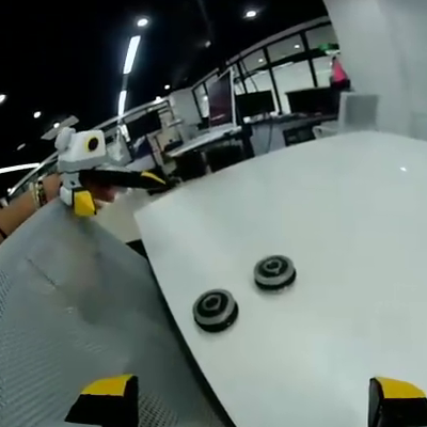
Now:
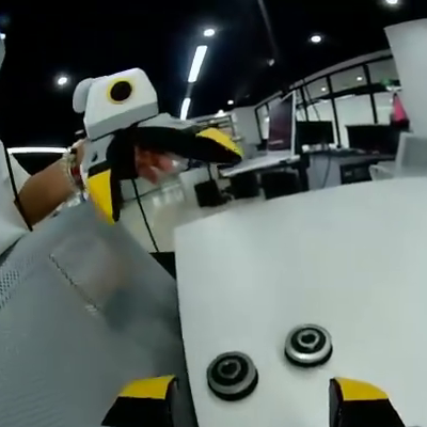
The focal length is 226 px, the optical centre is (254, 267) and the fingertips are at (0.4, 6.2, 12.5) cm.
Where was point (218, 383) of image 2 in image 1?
[203, 317]
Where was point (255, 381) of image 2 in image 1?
[235, 309]
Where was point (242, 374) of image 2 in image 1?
[223, 305]
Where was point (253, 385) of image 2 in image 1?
[234, 314]
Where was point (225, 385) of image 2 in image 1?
[210, 317]
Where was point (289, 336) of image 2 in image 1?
[257, 267]
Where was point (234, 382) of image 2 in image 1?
[217, 313]
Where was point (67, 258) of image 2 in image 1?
[44, 259]
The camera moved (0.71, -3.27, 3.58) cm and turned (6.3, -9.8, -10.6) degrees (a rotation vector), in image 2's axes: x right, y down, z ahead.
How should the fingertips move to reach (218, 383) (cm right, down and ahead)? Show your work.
Match in image 1: (203, 317)
Lens distortion: too large to triangulate
Estimated depth ≈ 16.3 cm
Right of the camera ≈ -2.9 cm
Down from the camera ≈ 9.3 cm
From the fingertips = (right, down, depth) − fingertips = (-2.9, 9.3, 16.3) − (0.4, 6.2, 12.5) = (-3.3, 3.1, 3.8) cm
Is that point where the fingertips would close? no
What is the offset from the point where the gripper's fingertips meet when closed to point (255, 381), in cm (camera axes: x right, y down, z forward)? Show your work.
Match in image 1: (235, 309)
Lens distortion: too large to triangulate
Estimated depth ≈ 16.8 cm
Right of the camera ≈ 0.1 cm
Down from the camera ≈ 9.2 cm
From the fingertips = (right, down, depth) − fingertips = (0.1, 9.2, 16.8) − (0.4, 6.2, 12.5) = (-0.3, 3.0, 4.3) cm
Is that point where the fingertips would close? no
